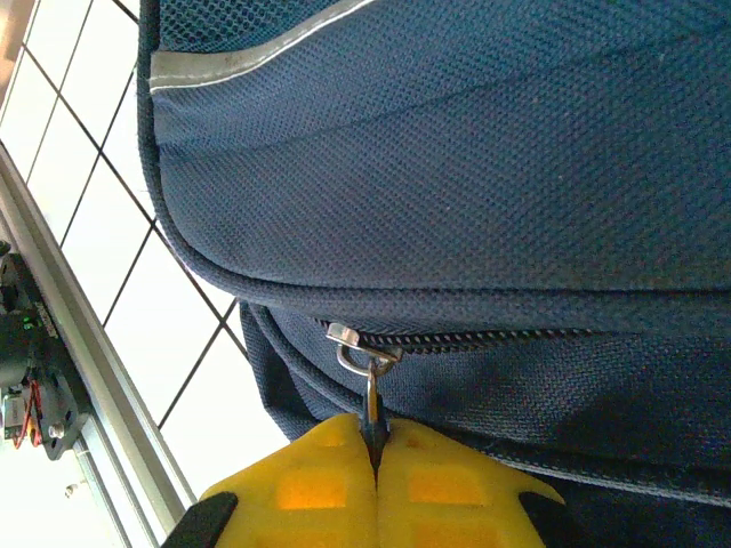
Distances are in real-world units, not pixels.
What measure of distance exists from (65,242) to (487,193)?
42.5 centimetres

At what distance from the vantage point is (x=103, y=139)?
0.356 metres

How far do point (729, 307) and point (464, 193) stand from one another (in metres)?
0.034

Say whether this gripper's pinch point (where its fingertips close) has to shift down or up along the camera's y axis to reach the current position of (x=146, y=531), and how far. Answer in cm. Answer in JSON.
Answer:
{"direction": "down", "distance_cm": 13.6}

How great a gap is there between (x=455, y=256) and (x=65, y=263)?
0.420 metres

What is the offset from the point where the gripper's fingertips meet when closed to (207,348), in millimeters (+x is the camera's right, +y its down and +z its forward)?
(-100, 9, 185)

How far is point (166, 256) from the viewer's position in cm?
30.4

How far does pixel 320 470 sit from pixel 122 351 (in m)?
0.314

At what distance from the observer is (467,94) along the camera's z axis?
6.6 cm

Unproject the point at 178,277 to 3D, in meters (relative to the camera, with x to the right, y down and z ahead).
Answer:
(-0.122, -0.001, 0.295)

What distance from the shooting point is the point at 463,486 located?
6.7 centimetres

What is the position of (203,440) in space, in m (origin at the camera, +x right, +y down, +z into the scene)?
(-0.100, 0.100, 0.278)

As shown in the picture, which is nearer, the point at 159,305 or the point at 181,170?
the point at 181,170

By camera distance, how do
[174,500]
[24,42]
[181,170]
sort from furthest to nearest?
1. [24,42]
2. [174,500]
3. [181,170]

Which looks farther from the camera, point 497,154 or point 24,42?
point 24,42

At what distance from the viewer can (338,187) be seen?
0.078m

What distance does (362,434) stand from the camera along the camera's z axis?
8.3 centimetres

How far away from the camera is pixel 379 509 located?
0.199ft

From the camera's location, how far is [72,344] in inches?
14.55

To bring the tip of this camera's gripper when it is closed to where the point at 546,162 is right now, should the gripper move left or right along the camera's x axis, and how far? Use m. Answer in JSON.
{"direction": "right", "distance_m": 0.022}

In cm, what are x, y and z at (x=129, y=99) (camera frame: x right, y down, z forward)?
(-17.7, -13.5, 33.7)

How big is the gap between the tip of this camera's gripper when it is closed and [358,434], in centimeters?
1.2

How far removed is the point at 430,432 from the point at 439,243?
37 mm

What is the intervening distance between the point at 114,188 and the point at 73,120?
0.098 m

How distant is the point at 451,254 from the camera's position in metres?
0.065

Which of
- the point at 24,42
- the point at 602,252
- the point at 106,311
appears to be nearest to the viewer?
the point at 602,252
